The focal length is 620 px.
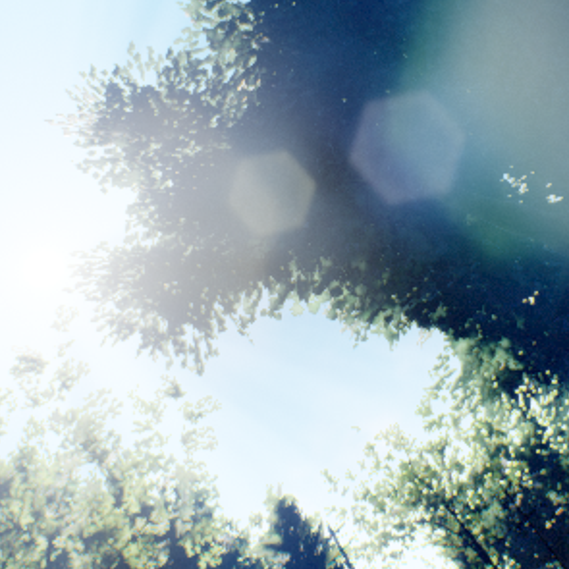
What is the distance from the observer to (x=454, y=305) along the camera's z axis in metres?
25.7

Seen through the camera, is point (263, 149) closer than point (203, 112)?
No

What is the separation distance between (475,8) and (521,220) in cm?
776

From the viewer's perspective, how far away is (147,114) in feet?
64.3

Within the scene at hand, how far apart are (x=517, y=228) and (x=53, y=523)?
2196cm

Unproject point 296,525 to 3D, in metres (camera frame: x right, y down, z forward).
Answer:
(1.03, 15.80, 45.86)

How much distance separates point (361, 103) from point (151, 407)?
18811mm

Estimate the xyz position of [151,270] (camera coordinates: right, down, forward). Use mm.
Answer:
(-3790, -566, 18425)

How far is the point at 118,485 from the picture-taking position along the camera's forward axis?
55.9 m

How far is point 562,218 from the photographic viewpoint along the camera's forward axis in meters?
21.2

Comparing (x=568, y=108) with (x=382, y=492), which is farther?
(x=382, y=492)

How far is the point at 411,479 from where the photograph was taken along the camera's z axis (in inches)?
2915

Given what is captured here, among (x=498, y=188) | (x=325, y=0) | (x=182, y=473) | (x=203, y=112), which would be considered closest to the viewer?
(x=325, y=0)

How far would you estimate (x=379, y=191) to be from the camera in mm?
19374

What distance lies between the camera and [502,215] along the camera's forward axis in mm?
19775

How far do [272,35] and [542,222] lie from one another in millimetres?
11423

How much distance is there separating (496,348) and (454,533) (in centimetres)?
5884

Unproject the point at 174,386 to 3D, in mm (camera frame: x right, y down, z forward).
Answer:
(-5243, 4624, 32144)

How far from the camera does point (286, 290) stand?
77.0 ft

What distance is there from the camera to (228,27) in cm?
2298

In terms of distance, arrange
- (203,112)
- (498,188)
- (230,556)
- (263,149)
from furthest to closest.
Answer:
(230,556), (498,188), (263,149), (203,112)

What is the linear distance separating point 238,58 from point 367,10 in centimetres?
493
